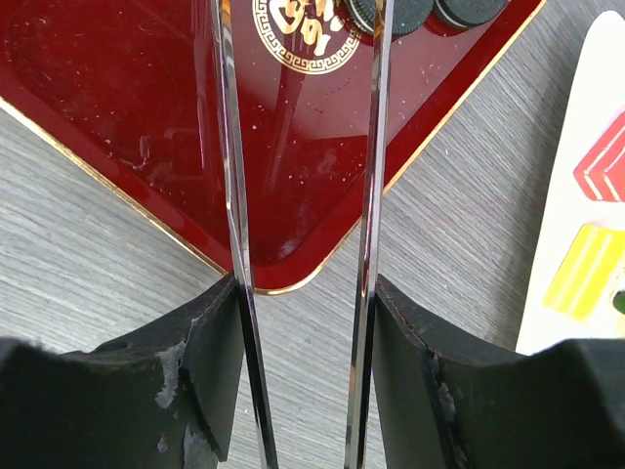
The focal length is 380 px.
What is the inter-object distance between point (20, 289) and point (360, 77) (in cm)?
18.4

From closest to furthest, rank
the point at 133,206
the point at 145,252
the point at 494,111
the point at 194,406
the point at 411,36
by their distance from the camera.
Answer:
1. the point at 194,406
2. the point at 133,206
3. the point at 145,252
4. the point at 411,36
5. the point at 494,111

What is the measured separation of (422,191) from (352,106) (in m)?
0.065

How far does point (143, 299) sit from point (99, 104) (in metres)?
0.088

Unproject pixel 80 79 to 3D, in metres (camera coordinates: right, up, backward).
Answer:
(-0.095, 0.063, -0.153)

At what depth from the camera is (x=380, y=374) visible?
4.44 inches

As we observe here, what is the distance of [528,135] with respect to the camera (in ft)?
0.783

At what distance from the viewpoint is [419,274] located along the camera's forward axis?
230mm

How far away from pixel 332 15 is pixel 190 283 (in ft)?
0.480

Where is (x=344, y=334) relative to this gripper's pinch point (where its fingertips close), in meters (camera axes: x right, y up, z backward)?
(0.020, -0.040, -0.071)

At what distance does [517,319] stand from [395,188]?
13.9 cm

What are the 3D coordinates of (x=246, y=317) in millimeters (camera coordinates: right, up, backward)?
(-24, -29, -133)

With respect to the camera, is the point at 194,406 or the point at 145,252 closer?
the point at 194,406

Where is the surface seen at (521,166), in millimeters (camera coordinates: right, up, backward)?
(132, 43, -241)

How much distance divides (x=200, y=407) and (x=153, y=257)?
110 mm

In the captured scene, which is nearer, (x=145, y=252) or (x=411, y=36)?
(x=145, y=252)

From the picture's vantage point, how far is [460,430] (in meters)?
0.059

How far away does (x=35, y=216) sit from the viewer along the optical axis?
0.159m

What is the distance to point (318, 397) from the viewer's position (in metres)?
0.223

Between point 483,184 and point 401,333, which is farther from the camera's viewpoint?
point 483,184

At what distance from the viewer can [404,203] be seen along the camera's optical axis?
0.715ft

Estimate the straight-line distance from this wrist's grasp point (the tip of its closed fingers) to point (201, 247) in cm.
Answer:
6.0

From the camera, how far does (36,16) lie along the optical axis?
0.476ft

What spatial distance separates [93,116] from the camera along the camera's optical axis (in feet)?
0.516

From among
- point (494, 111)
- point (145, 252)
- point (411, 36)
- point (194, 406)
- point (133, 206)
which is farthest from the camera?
point (494, 111)

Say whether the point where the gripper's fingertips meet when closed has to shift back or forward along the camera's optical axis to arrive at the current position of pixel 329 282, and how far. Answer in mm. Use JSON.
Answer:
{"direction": "forward", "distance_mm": 62}

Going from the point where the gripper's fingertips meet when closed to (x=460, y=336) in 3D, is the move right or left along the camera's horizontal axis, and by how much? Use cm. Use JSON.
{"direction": "right", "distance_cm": 3.5}
